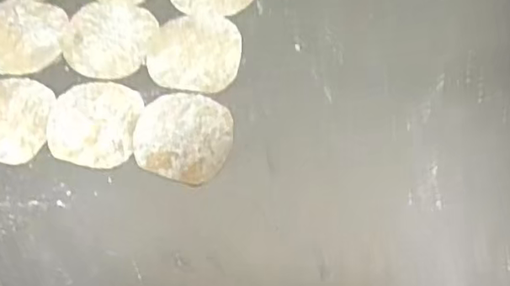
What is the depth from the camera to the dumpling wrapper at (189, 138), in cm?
48.1
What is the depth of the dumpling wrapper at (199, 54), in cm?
51.7
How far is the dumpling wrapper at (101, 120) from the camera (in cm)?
49.7
